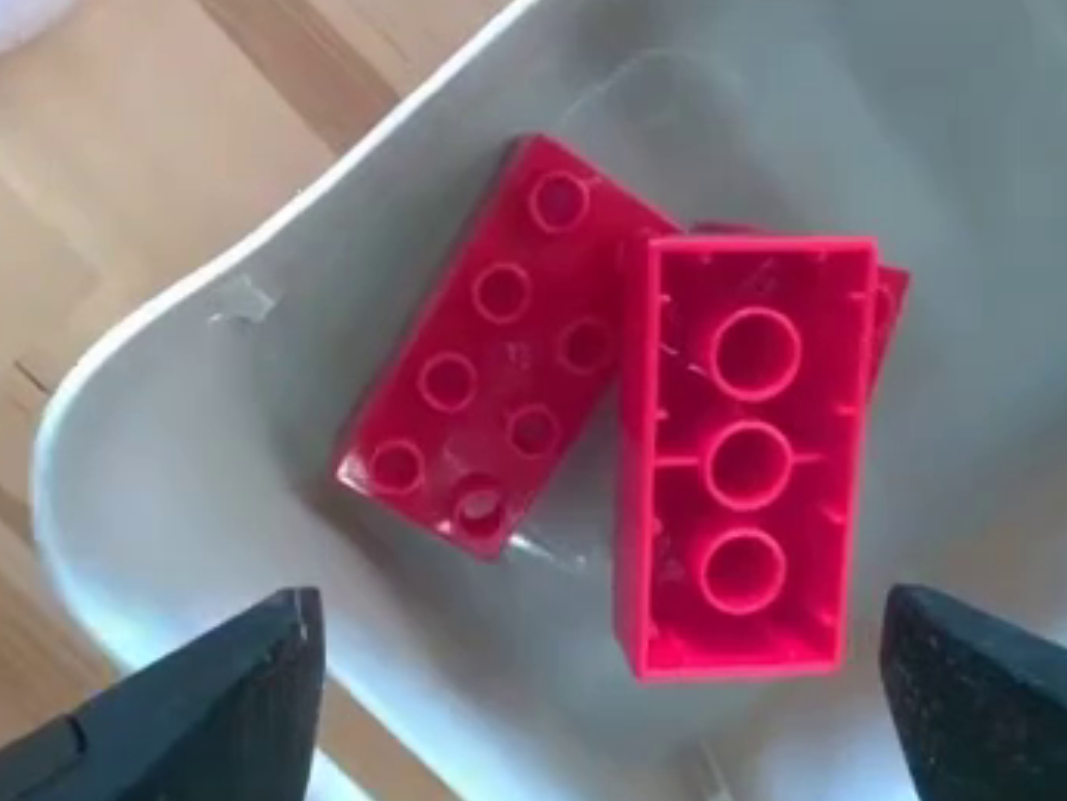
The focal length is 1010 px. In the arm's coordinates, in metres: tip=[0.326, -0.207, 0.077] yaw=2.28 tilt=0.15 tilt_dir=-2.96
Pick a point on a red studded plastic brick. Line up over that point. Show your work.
Red studded plastic brick: pixel (494, 377)
Going straight down, the gripper lands at: (558, 482)
Offset right in the image: about -0.011 m
Offset up in the image: about 0.018 m
Image right, in the arm's axes = (cos(yaw), sin(yaw)) = (cos(2.28), sin(2.28)) = (-0.651, 0.759)
Image up, in the arm's axes = (-sin(yaw), cos(yaw)) = (-0.759, -0.651)
Move = offset right * image right + offset up * image up = -0.011 * (-0.651, 0.759) + 0.018 * (-0.759, -0.651) = (-0.007, -0.020) m
Goal = tip + move = (0.326, -0.207) + (-0.007, -0.020) = (0.319, -0.227) m
Length of the move = sqrt((-0.007)^2 + (-0.020)^2) = 0.021 m
Lined up before moving (within 0.02 m)? 0.021 >= 0.02, so no
